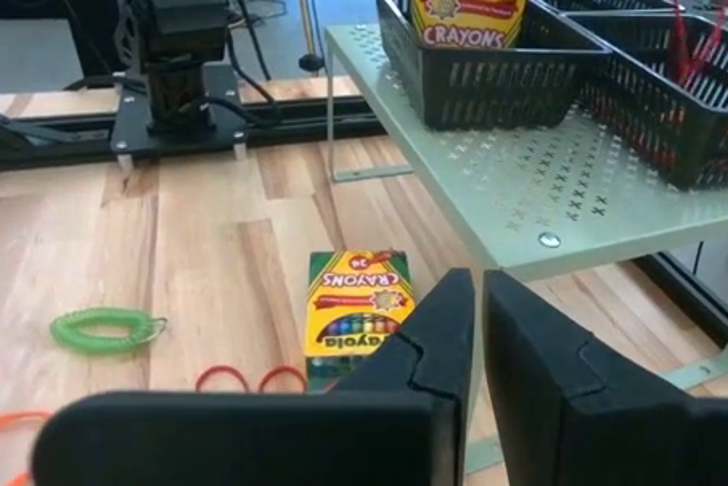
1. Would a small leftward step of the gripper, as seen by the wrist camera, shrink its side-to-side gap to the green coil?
yes
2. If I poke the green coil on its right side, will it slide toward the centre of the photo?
no
